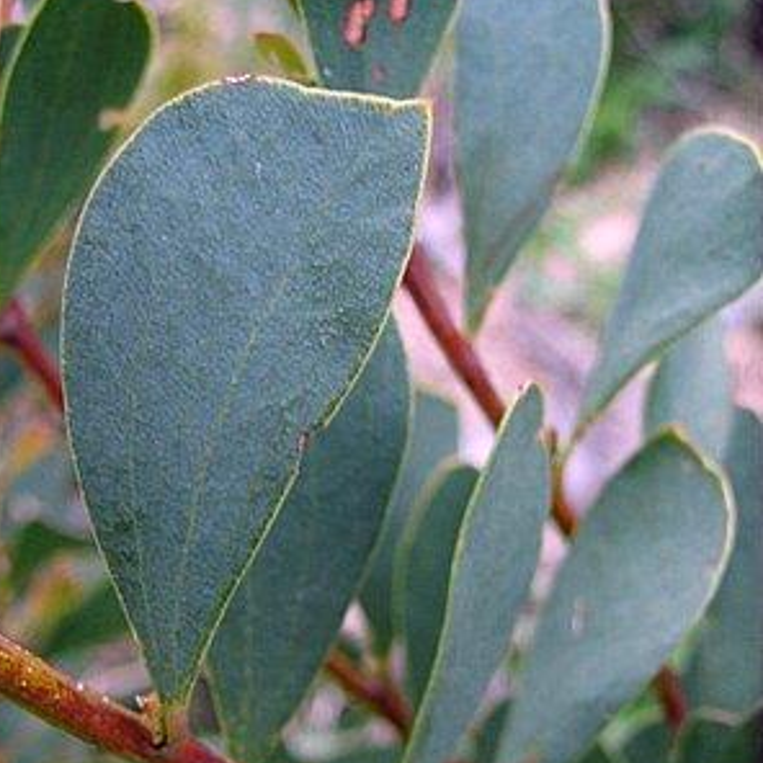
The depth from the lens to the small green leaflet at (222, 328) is 16.0 cm.
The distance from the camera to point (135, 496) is 16.6 cm.
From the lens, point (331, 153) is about 15.6 cm away.
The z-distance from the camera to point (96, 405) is 16.3 cm.
